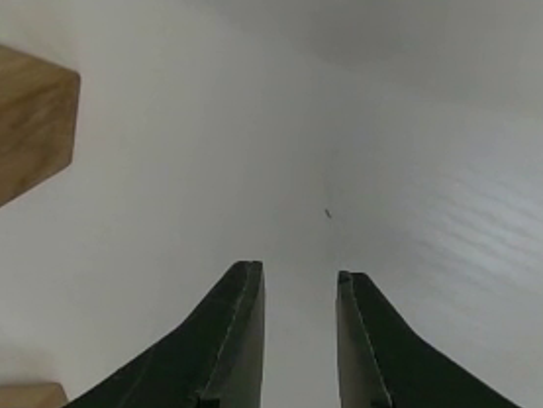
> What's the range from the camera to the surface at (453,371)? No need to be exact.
91 millimetres
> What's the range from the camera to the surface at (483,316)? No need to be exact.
203 millimetres
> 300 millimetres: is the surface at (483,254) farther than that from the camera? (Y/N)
N
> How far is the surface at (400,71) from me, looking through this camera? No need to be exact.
185 millimetres
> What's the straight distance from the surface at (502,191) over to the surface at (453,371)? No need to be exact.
106 millimetres
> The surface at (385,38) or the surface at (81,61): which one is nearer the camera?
The surface at (385,38)
